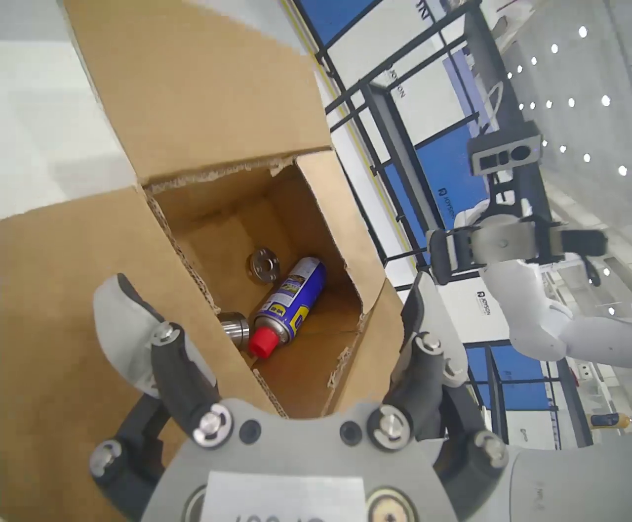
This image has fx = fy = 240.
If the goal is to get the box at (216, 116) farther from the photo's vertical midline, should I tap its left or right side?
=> right
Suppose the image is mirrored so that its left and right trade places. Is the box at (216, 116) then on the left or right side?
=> right
